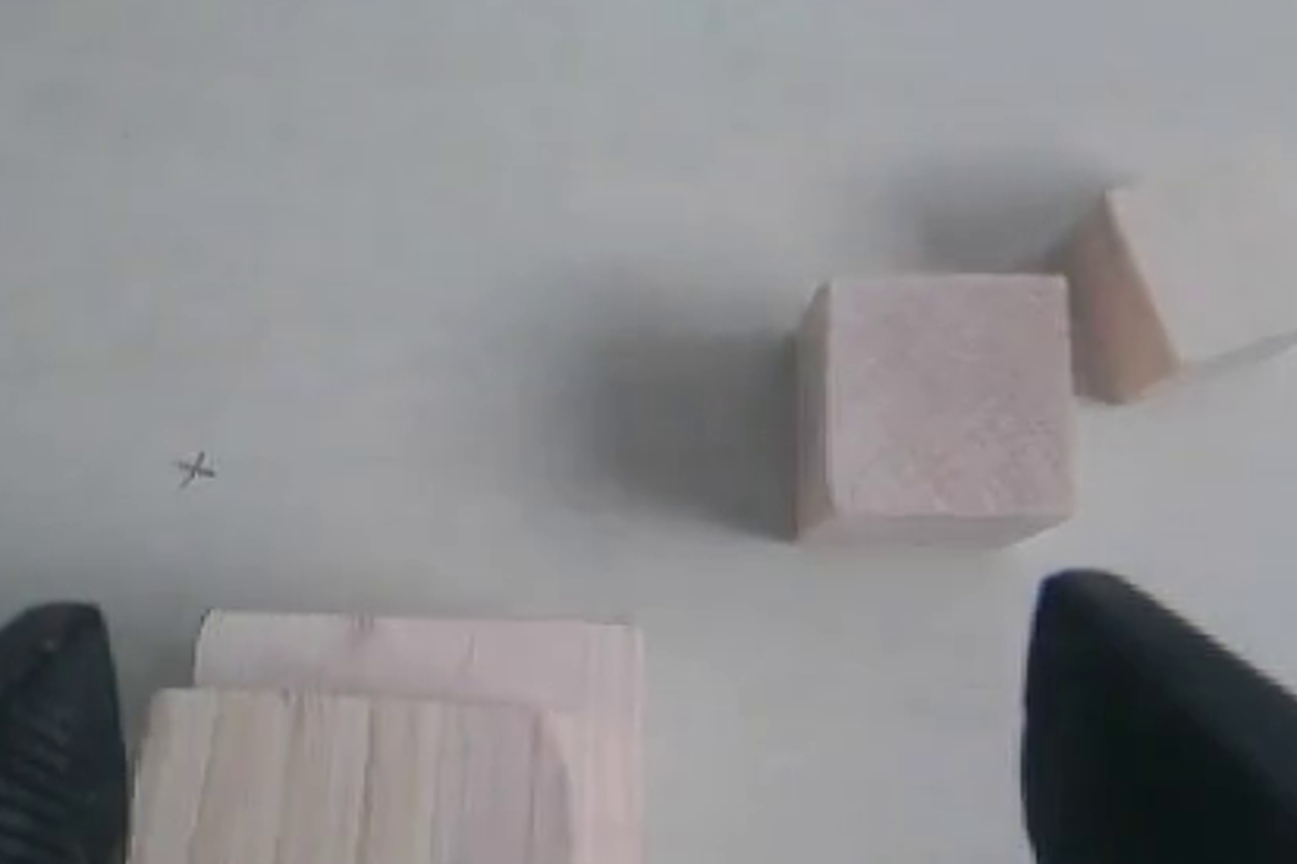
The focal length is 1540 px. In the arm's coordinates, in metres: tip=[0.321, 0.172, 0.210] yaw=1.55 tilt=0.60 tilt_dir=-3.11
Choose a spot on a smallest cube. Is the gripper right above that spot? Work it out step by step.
Smallest cube: pixel (1204, 268)
Going straight down, the gripper lands at: (565, 678)
Gap right in the picture ≈ 0.133 m
Gap up in the picture ≈ 0.087 m
Picture right, in the arm's axes = (cos(yaw), sin(yaw)) = (cos(1.55), sin(1.55)) = (0.021, 1.000)
Picture up, in the arm's axes = (-sin(yaw), cos(yaw)) = (-1.000, 0.021)
Move = gap right × picture right + gap up × picture up = 0.133 × (0.021, 1.000) + 0.087 × (-1.000, 0.021) = (-0.084, 0.135) m
Target = tip + move = (0.321, 0.172) + (-0.084, 0.135) = (0.237, 0.307) m
Distance to move = √((-0.084)² + 0.135²) = 0.159 m
Lined up (within 0.02 m)? 0.159 ≥ 0.02, so no
